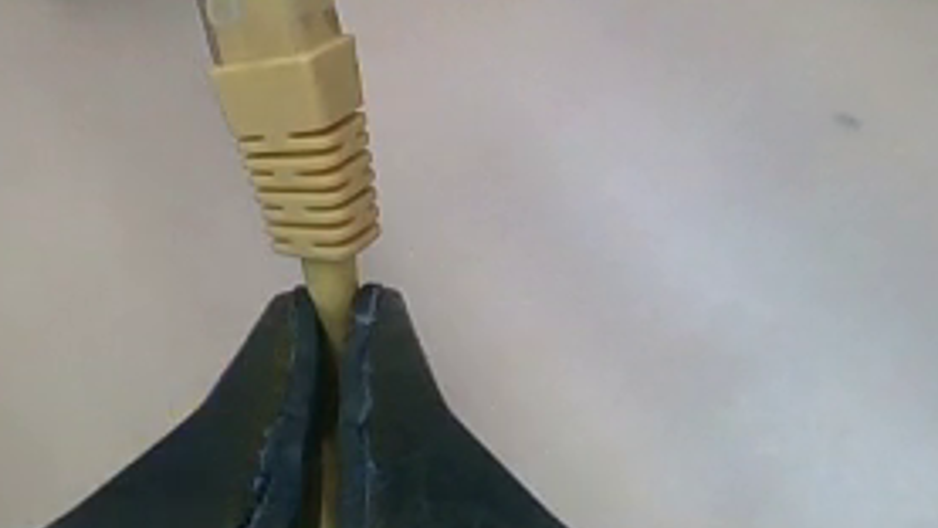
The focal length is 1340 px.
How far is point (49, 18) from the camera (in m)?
0.506
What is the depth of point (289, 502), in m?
0.089
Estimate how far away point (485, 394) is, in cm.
37.8
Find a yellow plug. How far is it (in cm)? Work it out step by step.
Pixel: (289, 69)
Opposite edges: (228, 116), (357, 73)
Size in the image = √((357 - 228)² + (116 - 73)²) = 136 px
Real size ≈ 1.4 cm
Depth = focal length · real size / size in the image = 1340 · 1.4 / 136 = 13.8 cm
